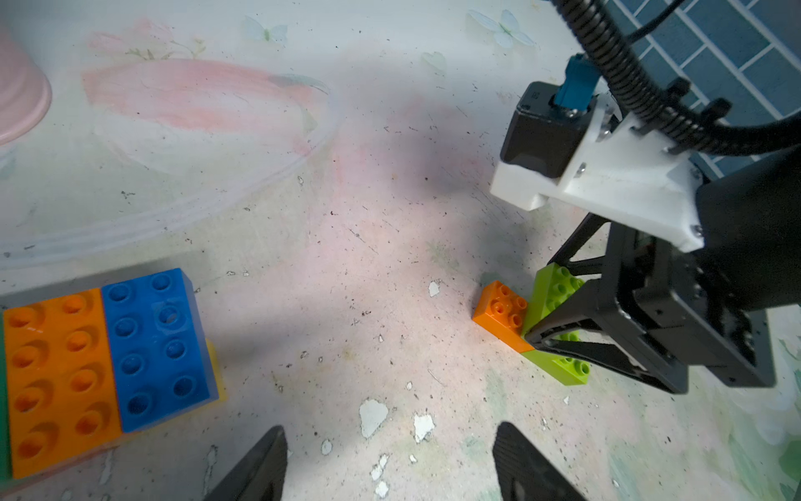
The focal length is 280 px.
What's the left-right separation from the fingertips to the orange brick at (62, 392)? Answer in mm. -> Left 134 millimeters.
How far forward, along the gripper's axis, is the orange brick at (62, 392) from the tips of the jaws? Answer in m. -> Around 0.02 meters.
